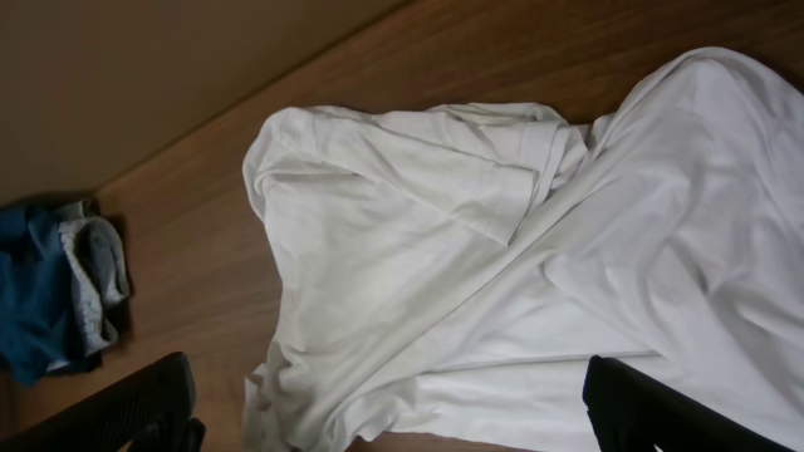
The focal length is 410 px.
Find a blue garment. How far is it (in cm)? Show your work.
Pixel: (40, 339)
Edge pixels: (41, 209), (41, 376)
Size in the image = 376 - 209 = 167 px
Physical size: about 25.1 cm
Depth = focal length * physical size / size in the image = 410 * 25.1 / 167 = 61.6 cm
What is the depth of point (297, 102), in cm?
42.5
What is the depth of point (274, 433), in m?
0.405
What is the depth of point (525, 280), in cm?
30.7
